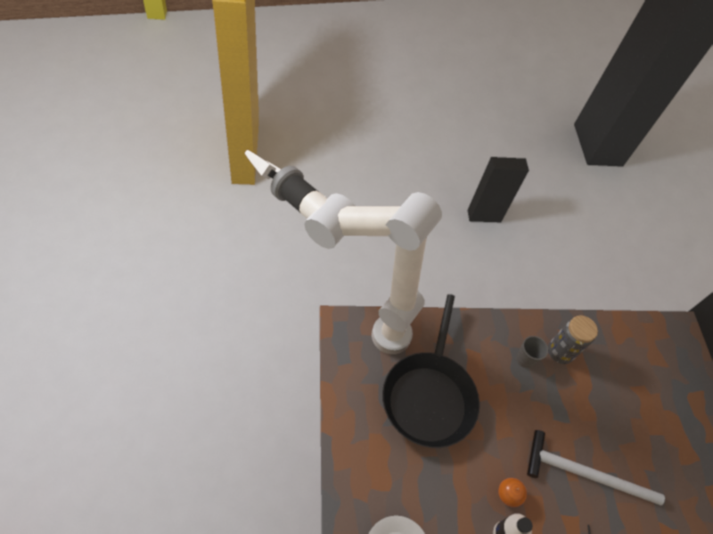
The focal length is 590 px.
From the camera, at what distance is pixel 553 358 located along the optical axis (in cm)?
156.3

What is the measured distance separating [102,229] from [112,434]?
875 millimetres

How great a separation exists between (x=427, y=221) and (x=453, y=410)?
22.24 inches

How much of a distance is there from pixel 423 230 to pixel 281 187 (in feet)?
1.10

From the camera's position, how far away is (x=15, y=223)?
2.42 metres

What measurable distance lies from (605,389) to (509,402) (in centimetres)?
26.9

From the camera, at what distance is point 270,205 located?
2.62 meters

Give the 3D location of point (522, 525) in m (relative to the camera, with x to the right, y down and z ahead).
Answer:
(0.342, 0.533, 1.220)

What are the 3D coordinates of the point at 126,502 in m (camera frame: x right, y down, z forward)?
(-0.746, 0.763, 1.919)

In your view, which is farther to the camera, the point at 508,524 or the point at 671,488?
the point at 671,488

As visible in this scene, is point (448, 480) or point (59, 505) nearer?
point (448, 480)

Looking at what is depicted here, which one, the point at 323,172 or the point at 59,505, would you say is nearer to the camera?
the point at 59,505

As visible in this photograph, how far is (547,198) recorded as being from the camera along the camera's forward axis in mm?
2817

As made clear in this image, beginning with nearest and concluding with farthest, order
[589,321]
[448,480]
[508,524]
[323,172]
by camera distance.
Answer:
[508,524] → [448,480] → [589,321] → [323,172]

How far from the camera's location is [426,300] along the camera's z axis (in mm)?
2447

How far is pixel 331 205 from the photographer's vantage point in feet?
3.92

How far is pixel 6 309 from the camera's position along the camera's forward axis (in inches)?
87.50

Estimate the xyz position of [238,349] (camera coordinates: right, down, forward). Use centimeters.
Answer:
(-44.6, 31.2, 224.1)

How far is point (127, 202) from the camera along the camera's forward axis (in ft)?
8.33

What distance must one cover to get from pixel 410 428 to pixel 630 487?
530mm

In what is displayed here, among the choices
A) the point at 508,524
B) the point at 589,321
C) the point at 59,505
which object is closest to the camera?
the point at 508,524

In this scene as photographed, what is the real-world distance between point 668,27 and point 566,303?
117.1 cm

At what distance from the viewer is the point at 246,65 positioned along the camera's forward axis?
6.899 ft
